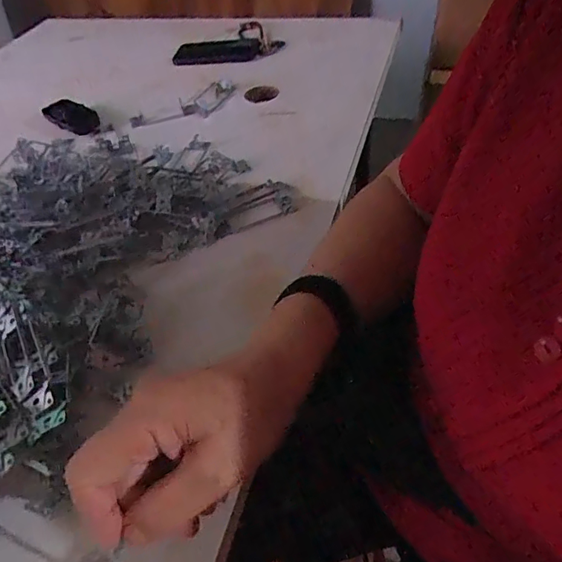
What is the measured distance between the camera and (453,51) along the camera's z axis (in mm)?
867

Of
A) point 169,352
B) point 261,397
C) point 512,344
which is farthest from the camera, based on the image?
point 169,352

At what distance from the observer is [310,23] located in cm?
85.4

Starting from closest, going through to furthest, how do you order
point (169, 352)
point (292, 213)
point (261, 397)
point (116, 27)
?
point (261, 397), point (169, 352), point (292, 213), point (116, 27)

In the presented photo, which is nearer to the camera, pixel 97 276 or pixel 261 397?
pixel 261 397

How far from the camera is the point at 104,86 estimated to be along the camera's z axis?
0.877 metres

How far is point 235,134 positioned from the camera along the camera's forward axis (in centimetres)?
67.9

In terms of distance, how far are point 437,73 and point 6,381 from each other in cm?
86.6

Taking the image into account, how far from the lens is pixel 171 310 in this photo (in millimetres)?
464

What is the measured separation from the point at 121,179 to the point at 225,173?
0.132m

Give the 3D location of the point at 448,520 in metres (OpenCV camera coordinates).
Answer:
(0.136, 0.195, 0.369)

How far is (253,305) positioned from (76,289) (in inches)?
7.40

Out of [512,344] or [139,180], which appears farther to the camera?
[139,180]

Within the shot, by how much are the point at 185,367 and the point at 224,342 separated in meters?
0.045

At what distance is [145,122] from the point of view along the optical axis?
73.3 centimetres

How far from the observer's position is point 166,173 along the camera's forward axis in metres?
0.580

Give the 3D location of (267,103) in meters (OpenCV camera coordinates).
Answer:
(-0.022, -0.286, 0.728)

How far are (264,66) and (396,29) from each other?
0.837 feet

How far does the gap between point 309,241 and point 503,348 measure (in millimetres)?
252

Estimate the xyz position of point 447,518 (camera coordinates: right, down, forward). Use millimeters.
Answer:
(136, 194, 369)

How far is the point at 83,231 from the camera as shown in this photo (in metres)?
0.511

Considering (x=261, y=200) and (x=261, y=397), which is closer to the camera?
(x=261, y=397)

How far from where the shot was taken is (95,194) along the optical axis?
54.9cm
